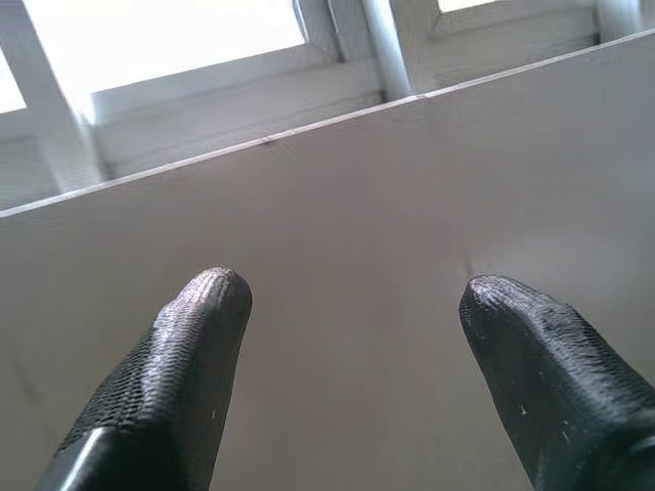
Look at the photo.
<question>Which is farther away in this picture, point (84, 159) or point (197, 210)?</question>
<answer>Point (84, 159) sits farther back.</answer>
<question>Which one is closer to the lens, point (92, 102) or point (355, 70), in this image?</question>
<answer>The nearer one is point (92, 102).</answer>
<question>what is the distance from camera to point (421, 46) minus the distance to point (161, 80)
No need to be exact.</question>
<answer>39 mm, approximately.</answer>
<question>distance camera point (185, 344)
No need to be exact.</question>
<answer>Roughly 68 mm from the viewpoint.</answer>
